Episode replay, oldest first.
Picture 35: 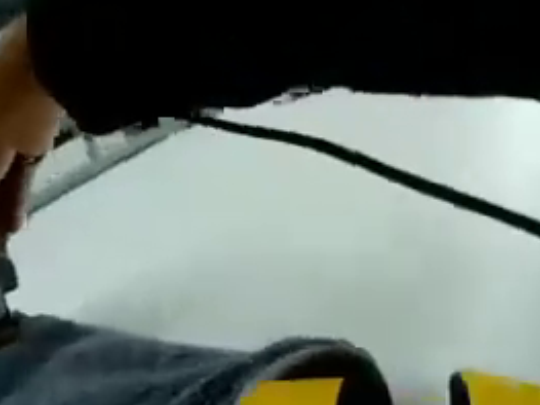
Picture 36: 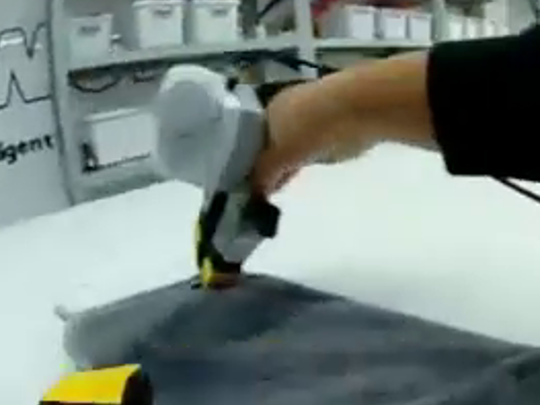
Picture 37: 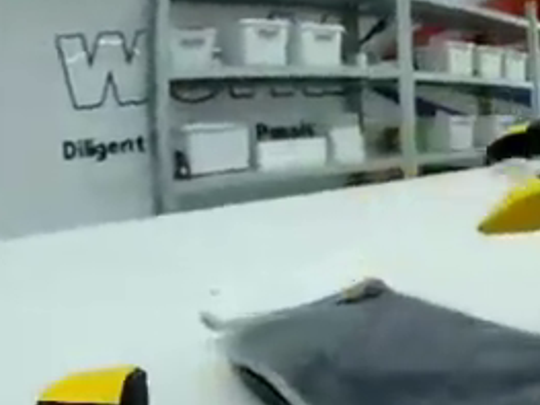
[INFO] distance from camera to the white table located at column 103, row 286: 57.4 cm
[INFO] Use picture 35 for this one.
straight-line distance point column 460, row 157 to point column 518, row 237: 15.2 cm
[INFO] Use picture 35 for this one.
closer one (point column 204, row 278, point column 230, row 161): point column 204, row 278
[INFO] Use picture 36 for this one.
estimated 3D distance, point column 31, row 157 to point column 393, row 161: 244.4 cm
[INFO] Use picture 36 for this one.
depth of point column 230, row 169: 28.7 cm
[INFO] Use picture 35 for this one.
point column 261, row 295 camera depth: 26.4 cm
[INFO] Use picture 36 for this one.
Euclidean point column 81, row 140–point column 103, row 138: 24.3 cm
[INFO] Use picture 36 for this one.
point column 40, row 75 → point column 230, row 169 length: 277.8 cm
